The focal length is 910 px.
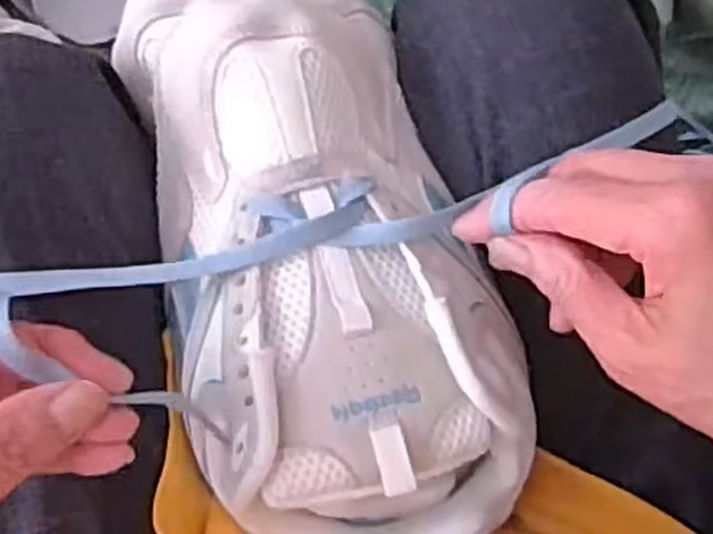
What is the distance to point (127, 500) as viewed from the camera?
1.115 feet

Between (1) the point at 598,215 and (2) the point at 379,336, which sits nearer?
(1) the point at 598,215

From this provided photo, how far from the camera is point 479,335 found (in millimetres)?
325

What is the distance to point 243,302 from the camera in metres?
0.326

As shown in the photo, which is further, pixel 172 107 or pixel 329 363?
pixel 172 107

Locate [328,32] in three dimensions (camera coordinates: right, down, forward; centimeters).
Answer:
(-1.1, -9.1, 35.7)

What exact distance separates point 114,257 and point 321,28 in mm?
117

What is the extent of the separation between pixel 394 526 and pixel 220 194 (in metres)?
0.140

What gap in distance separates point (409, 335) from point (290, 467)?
6.1cm

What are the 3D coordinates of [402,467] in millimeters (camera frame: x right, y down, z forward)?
(15, 67, 305)

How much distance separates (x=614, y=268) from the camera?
11.50 inches

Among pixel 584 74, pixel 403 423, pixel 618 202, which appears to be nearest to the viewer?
pixel 618 202

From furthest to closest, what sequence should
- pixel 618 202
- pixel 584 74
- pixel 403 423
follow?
pixel 584 74, pixel 403 423, pixel 618 202

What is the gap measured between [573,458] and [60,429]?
0.205m

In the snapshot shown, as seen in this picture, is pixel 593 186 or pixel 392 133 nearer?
pixel 593 186

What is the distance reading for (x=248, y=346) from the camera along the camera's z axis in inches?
12.54

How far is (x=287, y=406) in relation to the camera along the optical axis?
0.313m

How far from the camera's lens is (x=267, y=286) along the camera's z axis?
0.329 meters

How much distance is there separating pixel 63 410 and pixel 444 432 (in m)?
0.124

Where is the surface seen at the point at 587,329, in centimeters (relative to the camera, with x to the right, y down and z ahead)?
(7.5, 2.0, 29.1)

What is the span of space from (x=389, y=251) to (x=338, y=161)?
40 mm

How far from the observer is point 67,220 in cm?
33.6

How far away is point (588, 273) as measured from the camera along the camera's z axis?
0.292 meters
